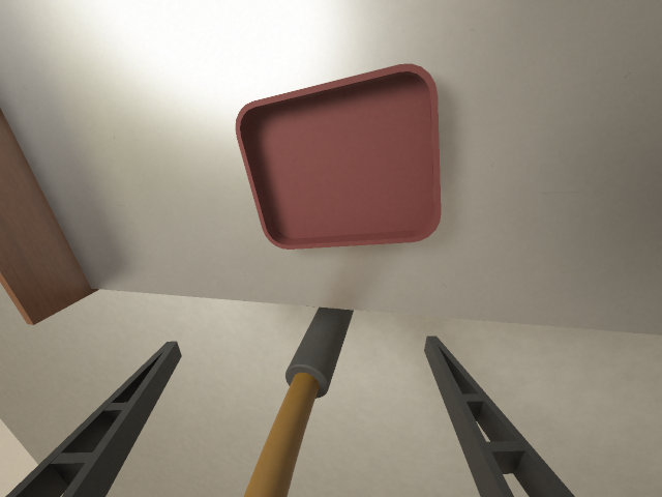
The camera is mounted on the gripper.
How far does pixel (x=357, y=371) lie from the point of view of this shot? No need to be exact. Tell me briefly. Roughly 146 cm.
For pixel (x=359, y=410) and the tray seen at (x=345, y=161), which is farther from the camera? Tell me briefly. Pixel (x=359, y=410) lies farther out.
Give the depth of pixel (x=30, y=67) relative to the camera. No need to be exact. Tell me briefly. About 45 cm from the camera.
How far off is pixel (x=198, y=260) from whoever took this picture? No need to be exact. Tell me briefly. Around 52 cm.
